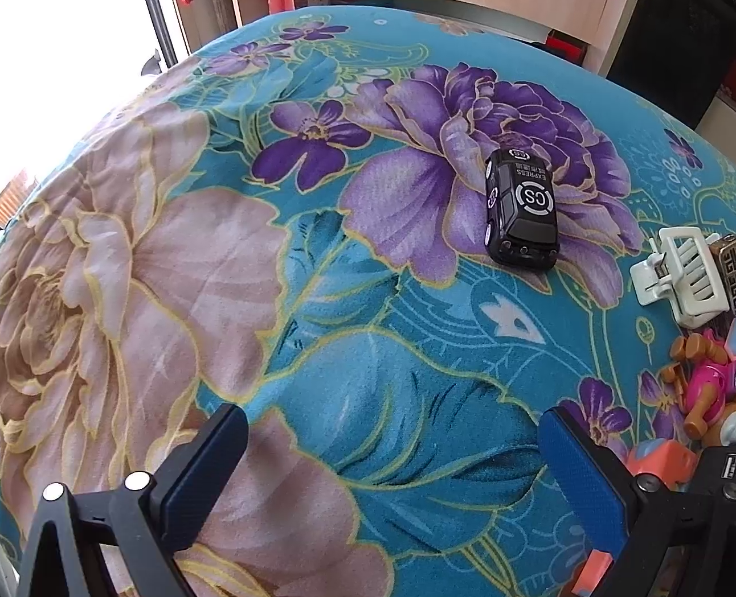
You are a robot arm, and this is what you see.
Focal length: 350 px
Prompt: How far does the black toy car at (522, 208) lie from the point of view of this shot?
Response: 13.0 centimeters

Prompt: Please report the distance between the lens and pixel (390, 179).
Response: 16.9 centimeters

Prompt: how far away is pixel (387, 593) from the camera in this shot
Response: 8.7 centimeters

Prompt: Which lies at the greater depth: pixel (437, 77) or pixel (484, 371)?
Response: pixel (437, 77)

Prompt: Estimate how far pixel (466, 233) lies from pixel (416, 513) in the physical scene.
Response: 12.0 centimeters

Prompt: Can you tell how far pixel (290, 47) is from the camera?
Response: 25.0 centimeters

Prompt: If you measured straight from pixel (387, 593) to the black toy car at (522, 208) with a ruler, what would you get?
Response: 15.5 centimeters

Prompt: I need to know which of pixel (416, 513) and pixel (466, 233) is farther from the camera.
Response: pixel (466, 233)

